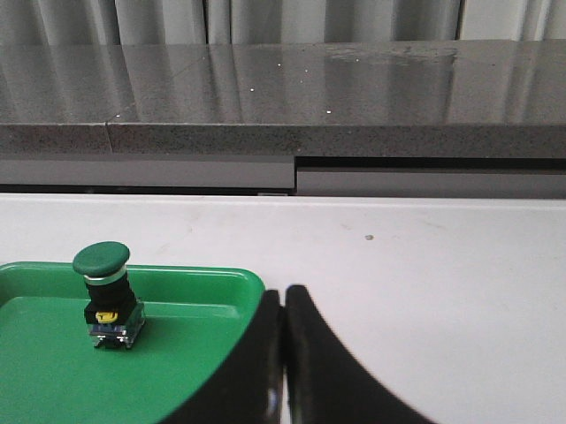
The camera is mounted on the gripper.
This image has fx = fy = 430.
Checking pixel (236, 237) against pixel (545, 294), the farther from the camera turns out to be pixel (236, 237).
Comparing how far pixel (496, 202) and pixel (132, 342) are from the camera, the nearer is pixel (132, 342).
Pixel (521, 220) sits 490 millimetres from the camera.
